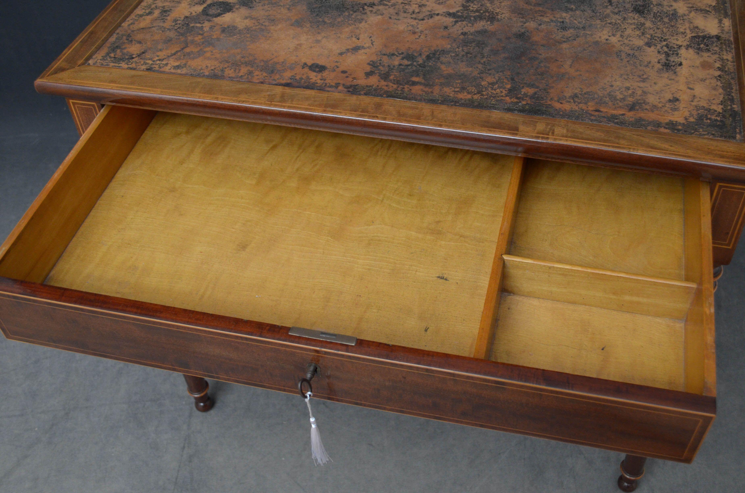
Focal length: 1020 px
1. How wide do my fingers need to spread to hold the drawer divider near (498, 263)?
about 1 centimeter
